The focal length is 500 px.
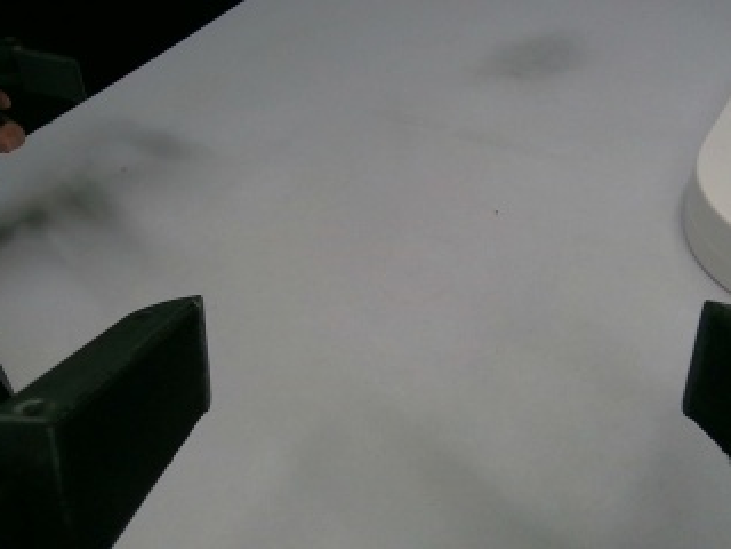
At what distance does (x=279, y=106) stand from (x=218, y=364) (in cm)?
22.6

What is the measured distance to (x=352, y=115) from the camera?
1.113 feet

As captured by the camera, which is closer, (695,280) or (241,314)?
(695,280)

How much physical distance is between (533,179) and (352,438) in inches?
5.91

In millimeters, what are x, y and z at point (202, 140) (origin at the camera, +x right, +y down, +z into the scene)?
(-124, -102, 387)

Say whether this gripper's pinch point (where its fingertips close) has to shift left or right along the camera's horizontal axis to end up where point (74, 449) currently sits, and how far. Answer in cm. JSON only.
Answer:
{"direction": "left", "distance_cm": 4.9}

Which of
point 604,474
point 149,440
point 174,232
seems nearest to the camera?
point 149,440

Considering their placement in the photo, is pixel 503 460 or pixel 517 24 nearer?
pixel 503 460

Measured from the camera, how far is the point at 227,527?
0.181 meters

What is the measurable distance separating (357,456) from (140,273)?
0.189 m

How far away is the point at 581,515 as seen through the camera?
0.145 m

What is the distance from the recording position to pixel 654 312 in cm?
17.7

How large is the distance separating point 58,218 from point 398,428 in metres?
0.328

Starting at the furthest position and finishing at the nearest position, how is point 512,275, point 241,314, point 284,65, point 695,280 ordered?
point 284,65 > point 241,314 > point 512,275 > point 695,280

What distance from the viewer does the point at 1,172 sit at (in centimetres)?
47.7

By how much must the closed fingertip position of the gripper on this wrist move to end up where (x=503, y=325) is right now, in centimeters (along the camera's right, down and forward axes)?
(4.0, 1.4, 8.4)

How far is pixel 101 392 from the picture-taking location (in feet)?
0.212

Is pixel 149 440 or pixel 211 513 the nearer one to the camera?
pixel 149 440

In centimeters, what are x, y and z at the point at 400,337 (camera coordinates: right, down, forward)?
(1.5, 2.6, 20.9)

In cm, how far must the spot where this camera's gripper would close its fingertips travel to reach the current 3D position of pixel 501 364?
8.6

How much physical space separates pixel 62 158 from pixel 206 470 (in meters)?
0.371

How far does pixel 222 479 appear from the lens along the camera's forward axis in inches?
7.67

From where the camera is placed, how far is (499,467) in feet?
0.531

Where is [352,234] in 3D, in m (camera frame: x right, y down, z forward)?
(-0.006, -0.021, 0.260)

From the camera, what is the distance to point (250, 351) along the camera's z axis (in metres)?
0.232

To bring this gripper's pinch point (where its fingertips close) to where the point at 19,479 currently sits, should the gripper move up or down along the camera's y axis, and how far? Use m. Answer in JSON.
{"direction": "down", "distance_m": 0.017}

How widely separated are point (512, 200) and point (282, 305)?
0.404 ft
